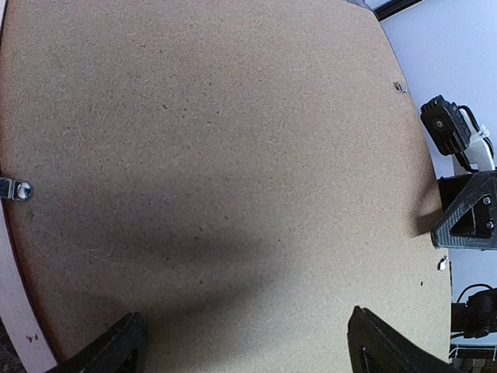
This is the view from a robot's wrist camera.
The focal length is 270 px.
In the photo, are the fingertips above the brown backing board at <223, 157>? Nope.
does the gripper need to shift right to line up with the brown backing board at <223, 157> Nope.
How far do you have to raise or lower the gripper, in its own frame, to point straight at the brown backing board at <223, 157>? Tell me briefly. Move the gripper 1.7 in up.
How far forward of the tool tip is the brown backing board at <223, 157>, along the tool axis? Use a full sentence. Along the gripper's pointing direction, the brown backing board at <223, 157> lies ahead of the fingertips by 2.9 in.
